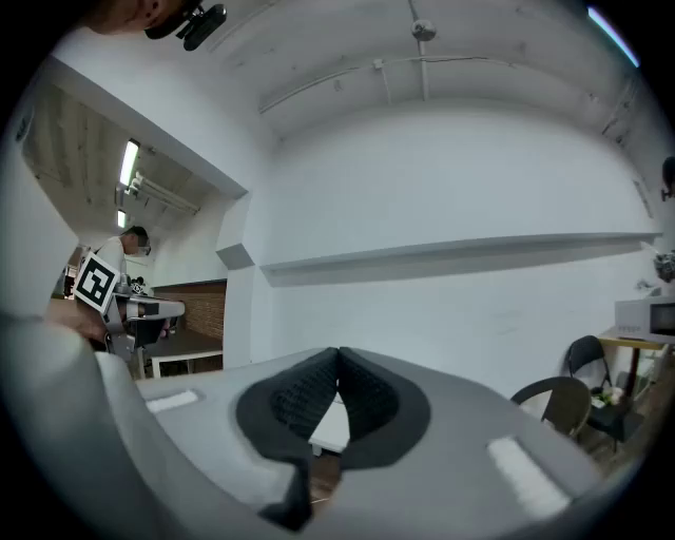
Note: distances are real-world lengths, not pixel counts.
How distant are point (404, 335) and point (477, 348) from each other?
0.456 metres

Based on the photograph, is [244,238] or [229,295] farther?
[229,295]

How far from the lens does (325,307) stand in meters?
1.109

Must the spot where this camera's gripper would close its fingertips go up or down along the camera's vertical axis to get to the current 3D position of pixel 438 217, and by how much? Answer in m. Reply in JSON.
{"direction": "up", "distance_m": 0.348}

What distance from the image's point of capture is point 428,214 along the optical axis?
0.830 m

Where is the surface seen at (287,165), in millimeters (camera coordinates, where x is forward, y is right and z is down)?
(1461, -537, -1096)

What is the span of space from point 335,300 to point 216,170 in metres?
1.421

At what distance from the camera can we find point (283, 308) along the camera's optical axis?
1241 millimetres

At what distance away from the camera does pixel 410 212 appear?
87.2cm

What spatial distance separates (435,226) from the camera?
80.2 cm

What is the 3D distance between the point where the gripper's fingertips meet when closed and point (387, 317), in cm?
92.5

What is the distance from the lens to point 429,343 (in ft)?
2.668

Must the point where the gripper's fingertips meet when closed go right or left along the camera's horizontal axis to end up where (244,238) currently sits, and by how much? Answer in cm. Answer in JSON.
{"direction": "left", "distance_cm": 72.5}

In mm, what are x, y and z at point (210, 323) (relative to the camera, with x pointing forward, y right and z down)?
(1679, -1659, 704)

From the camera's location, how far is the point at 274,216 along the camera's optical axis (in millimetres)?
1297

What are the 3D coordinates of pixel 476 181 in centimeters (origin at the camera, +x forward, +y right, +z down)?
(75.5, 88.4, -56.0)

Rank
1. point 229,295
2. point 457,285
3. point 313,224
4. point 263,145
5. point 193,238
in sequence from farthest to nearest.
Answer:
point 193,238 → point 263,145 → point 229,295 → point 313,224 → point 457,285

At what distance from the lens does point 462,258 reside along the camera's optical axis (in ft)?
2.784

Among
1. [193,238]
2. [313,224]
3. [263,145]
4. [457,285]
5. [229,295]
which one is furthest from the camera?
[193,238]

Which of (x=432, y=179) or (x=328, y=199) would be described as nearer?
(x=432, y=179)

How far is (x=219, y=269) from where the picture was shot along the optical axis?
1.565 m

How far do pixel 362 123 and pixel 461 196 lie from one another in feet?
4.003

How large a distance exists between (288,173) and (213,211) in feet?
5.256

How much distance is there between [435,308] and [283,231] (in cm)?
120.2

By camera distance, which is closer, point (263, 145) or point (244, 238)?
point (244, 238)

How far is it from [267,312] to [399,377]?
1366 mm

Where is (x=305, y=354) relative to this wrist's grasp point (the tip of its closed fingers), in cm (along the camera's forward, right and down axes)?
(-1.0, -1.5, 0.4)
